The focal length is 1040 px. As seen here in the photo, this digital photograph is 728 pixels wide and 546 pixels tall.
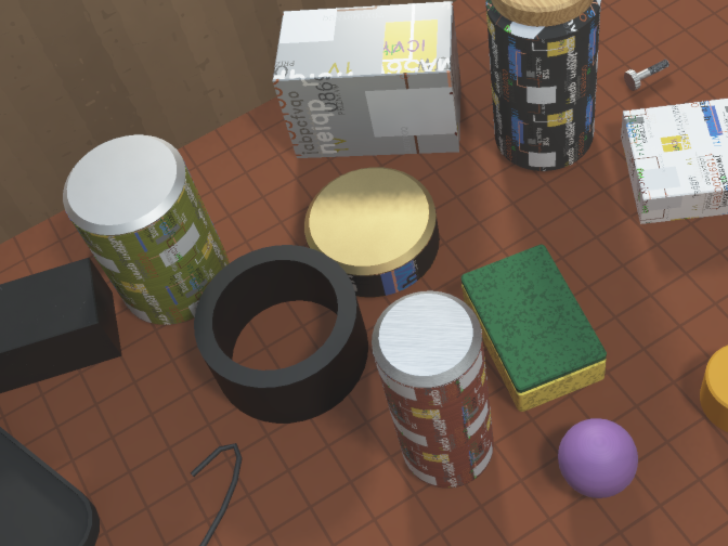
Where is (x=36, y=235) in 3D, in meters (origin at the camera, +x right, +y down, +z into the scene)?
(-0.232, -0.026, 0.740)

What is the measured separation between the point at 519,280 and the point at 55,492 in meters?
0.305

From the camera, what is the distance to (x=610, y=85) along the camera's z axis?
738 mm

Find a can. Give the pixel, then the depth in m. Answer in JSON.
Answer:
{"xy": [436, 386], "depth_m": 0.484}

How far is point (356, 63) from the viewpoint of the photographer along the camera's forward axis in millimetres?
674

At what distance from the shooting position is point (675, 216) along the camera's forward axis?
2.176 feet

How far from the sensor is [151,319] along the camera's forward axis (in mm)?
673

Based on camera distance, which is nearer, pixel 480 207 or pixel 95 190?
pixel 95 190

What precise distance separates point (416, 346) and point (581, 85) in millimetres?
236

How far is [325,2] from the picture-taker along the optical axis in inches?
47.27

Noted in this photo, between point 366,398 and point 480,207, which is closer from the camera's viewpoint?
point 366,398

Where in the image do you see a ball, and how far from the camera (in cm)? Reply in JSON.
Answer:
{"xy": [598, 458], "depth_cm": 54.6}

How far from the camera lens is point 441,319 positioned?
19.61 inches

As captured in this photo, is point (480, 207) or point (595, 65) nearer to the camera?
point (595, 65)

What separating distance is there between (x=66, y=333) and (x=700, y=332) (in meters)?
0.384

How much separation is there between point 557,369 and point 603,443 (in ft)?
0.183

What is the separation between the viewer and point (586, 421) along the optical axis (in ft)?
1.850

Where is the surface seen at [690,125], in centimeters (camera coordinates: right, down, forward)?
(21.2, -9.6, 67.3)

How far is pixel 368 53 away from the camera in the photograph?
0.677 meters
